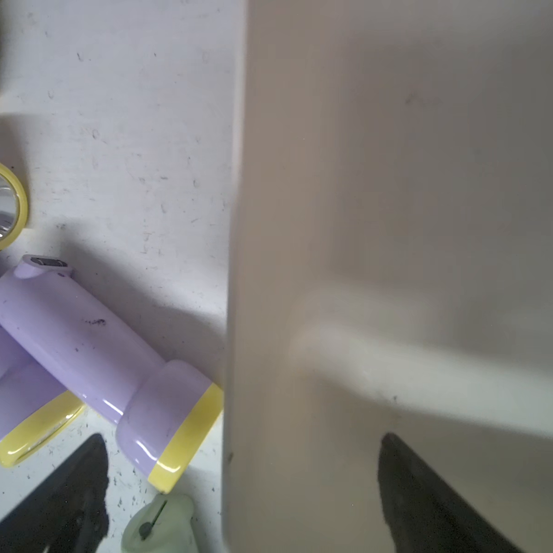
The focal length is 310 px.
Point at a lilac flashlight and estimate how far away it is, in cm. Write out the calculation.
Position in the image: (158, 398)
Endpoints: (20, 261), (197, 449)
Size in pixels = sqrt((197 - 20)^2 + (449 - 261)^2) = 258 px
Physical size ≈ 11.4 cm
Distance from the camera = focal length * physical size / size in pixels = 310 * 11.4 / 258 = 13.7 cm
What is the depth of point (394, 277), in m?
0.13
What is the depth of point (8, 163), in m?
0.17
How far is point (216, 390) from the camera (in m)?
0.14
